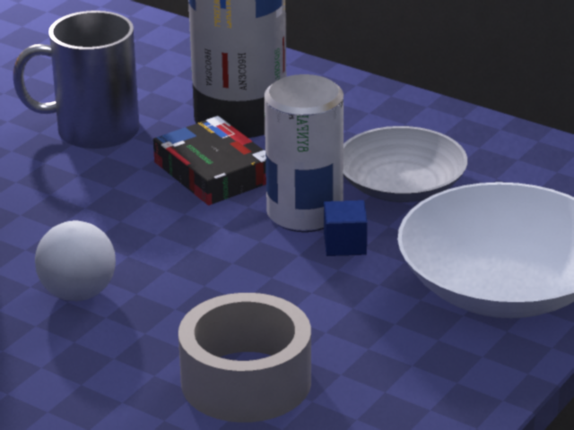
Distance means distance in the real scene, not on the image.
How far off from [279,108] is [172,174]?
6.87 inches

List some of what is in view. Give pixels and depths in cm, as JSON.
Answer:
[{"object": "bowl", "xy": [494, 248], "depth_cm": 160.1}, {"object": "ball", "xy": [74, 261], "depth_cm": 151.2}]

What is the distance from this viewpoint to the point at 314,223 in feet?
5.338

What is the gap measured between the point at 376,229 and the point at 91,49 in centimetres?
30.5

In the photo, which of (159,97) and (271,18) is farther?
(159,97)

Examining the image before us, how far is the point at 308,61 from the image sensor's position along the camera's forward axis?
6.229 ft

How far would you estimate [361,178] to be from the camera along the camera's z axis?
5.569ft

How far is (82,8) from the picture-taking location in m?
2.005

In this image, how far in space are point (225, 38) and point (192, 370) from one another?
1.336 feet

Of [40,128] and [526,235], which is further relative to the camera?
[40,128]

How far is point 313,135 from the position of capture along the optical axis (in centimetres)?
158.1

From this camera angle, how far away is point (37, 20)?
78.08 inches

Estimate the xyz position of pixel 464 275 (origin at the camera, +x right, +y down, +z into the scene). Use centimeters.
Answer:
(14.5, 5.0, 157.0)

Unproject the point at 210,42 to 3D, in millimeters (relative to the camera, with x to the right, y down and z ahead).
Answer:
(-69, -156, 1725)

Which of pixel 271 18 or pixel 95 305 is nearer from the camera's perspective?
pixel 95 305

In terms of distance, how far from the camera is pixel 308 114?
1.569 metres

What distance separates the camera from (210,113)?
1.767 meters

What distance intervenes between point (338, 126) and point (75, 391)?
12.74 inches
